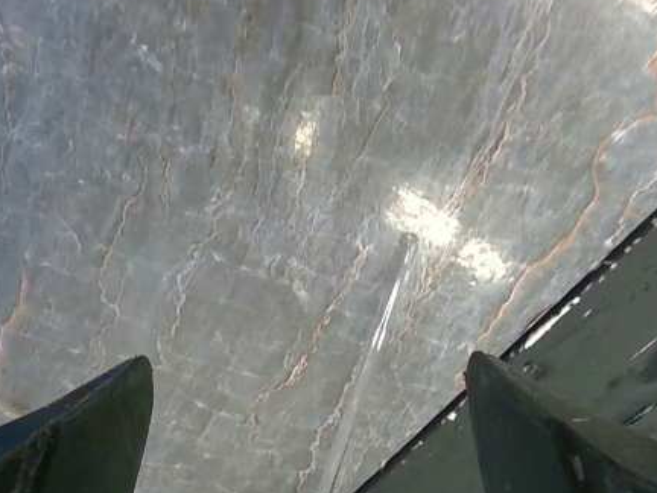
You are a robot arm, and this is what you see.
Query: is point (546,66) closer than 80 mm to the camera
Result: No.
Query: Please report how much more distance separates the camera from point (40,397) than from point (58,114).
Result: 56 mm.
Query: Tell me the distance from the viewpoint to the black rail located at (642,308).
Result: 234 mm.
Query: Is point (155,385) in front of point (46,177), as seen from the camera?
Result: No.
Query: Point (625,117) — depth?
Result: 208 mm.
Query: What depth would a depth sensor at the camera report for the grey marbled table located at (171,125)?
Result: 220 mm.
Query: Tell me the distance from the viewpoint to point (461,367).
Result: 253 mm.
